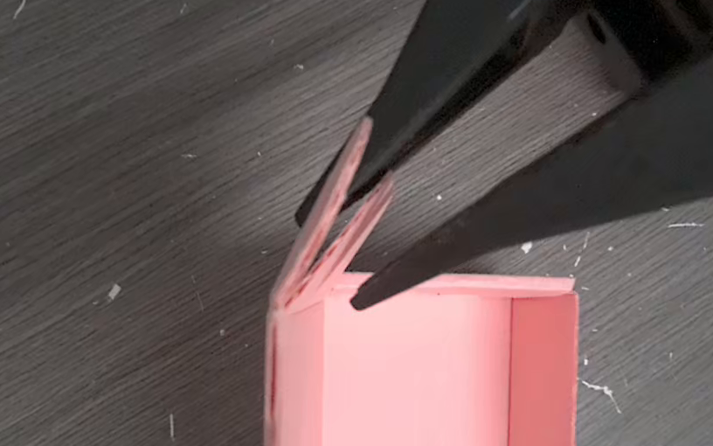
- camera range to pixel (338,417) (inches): 10.0
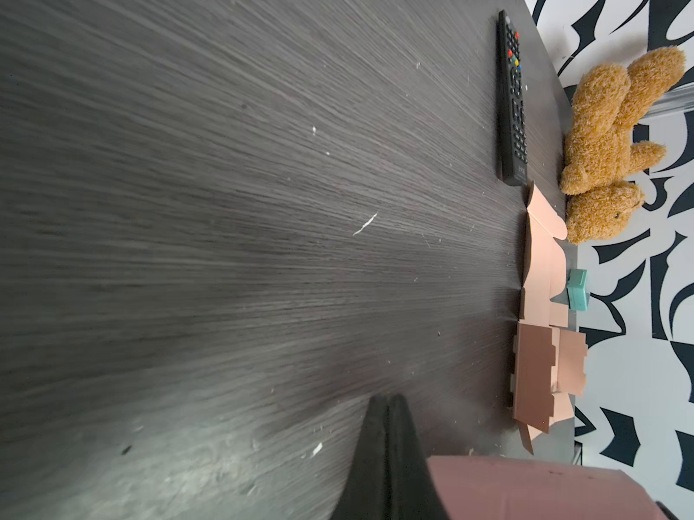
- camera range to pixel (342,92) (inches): 6.4
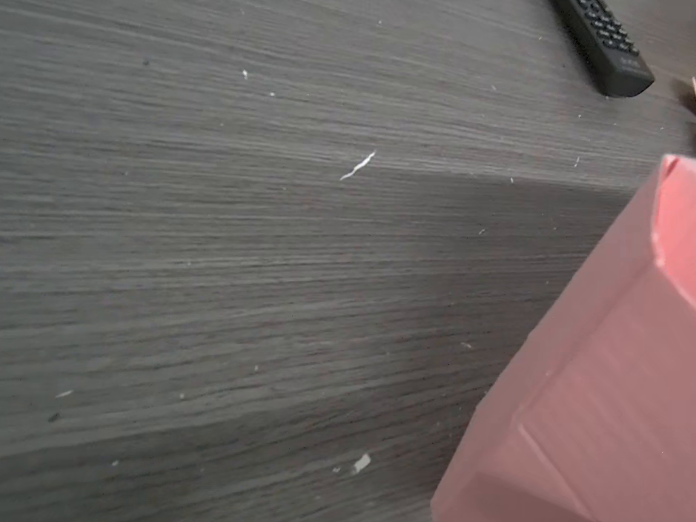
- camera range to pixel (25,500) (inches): 5.5
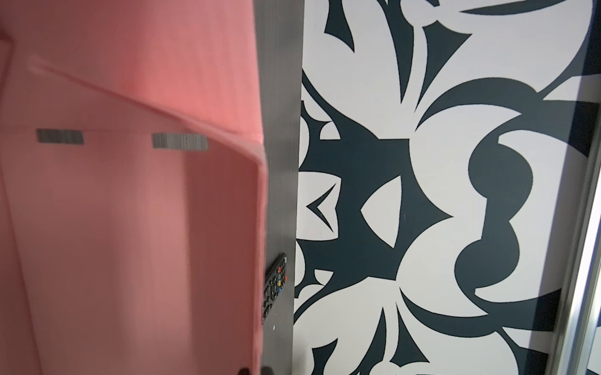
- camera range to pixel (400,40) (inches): 20.2
